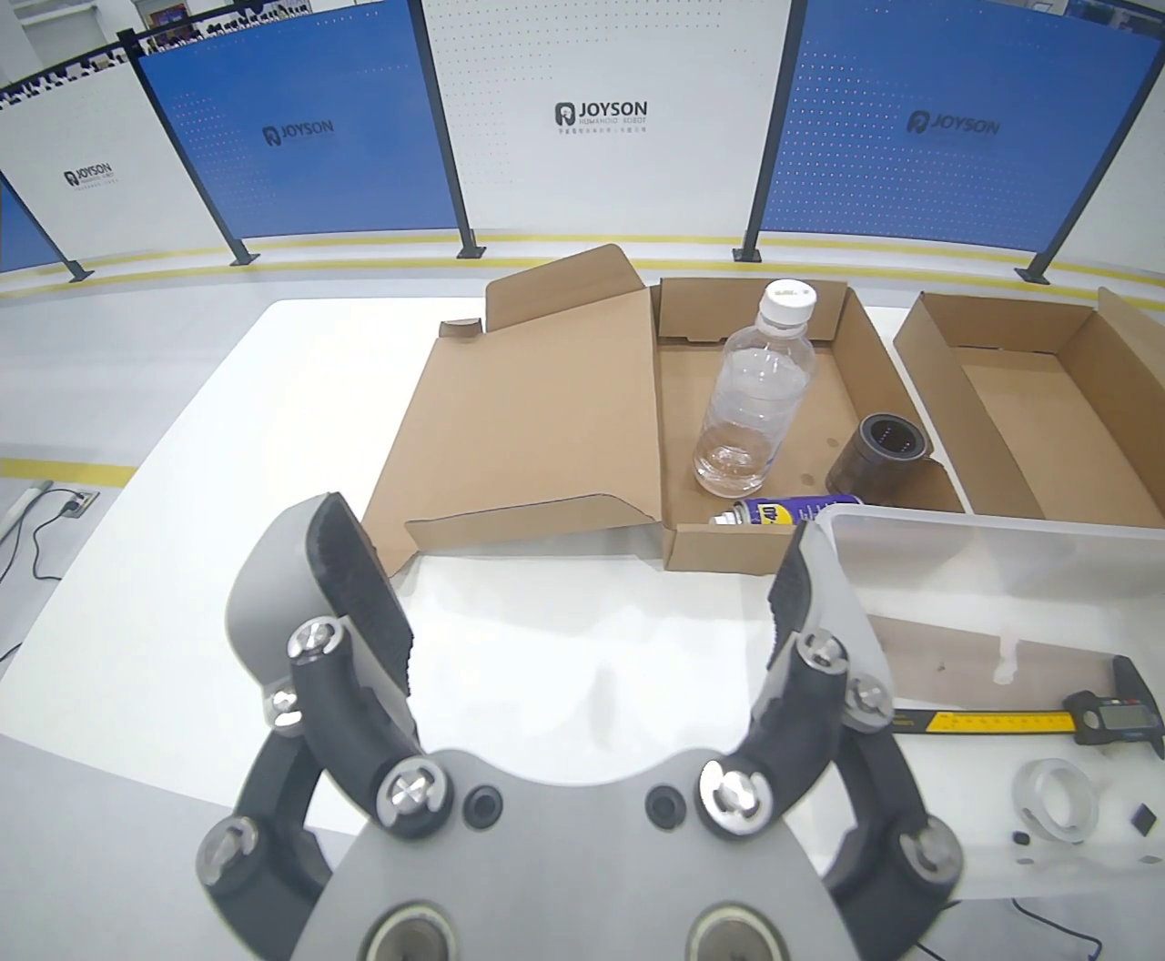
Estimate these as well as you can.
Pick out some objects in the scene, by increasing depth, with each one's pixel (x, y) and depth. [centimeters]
1. clear plastic bottle: [768, 366]; 28.0 cm
2. blue spray can: [791, 510]; 32.9 cm
3. black cylinder: [885, 448]; 35.3 cm
4. open cardboard box: [579, 404]; 40.5 cm

